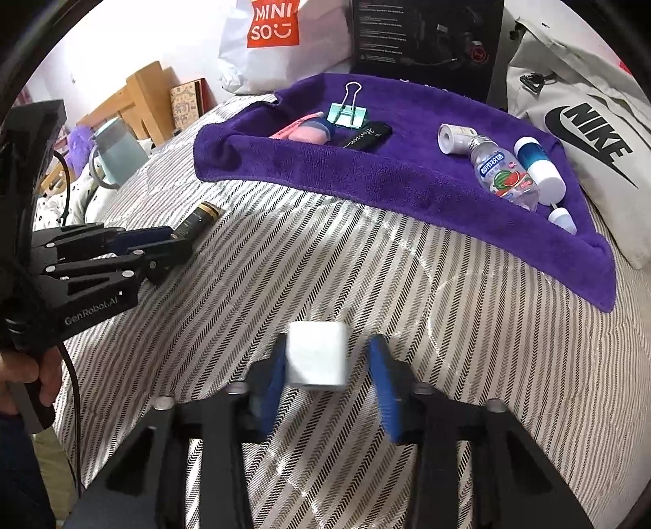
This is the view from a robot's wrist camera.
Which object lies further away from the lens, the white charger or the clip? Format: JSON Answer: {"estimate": "clip"}
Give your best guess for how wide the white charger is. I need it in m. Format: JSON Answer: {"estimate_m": 0.027}
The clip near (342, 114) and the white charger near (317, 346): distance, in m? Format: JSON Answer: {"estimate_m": 0.234}
